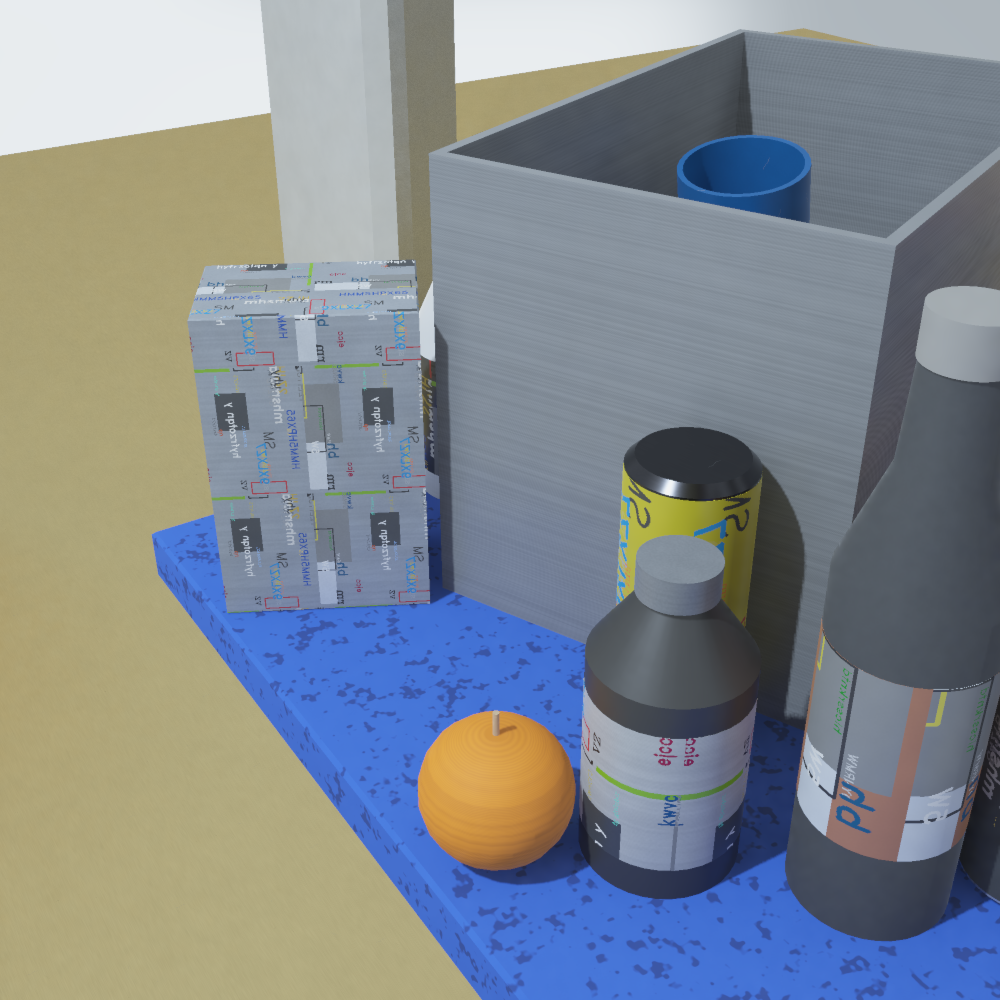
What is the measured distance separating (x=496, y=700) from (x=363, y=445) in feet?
0.43

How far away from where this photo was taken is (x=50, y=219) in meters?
4.00

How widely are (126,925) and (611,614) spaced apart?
1.40 metres

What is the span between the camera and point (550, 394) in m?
0.56

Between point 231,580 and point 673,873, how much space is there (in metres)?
0.26

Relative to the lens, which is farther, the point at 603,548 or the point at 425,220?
the point at 425,220

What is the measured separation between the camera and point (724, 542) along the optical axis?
1.609ft

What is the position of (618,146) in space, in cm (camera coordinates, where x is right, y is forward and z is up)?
(6.0, 66.6, 18.0)

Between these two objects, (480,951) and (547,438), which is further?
(547,438)

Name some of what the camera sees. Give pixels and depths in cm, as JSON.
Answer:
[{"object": "box", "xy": [314, 432], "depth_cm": 59.1}]

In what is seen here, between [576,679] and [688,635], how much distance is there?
16.2cm

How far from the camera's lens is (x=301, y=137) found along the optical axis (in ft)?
7.78

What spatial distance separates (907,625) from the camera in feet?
1.31

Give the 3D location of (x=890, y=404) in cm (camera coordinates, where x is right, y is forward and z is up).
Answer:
(15.0, 50.2, 3.7)

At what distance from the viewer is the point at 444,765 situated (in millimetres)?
476

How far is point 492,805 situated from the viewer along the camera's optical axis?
1.526ft

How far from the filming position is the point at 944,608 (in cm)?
39.5
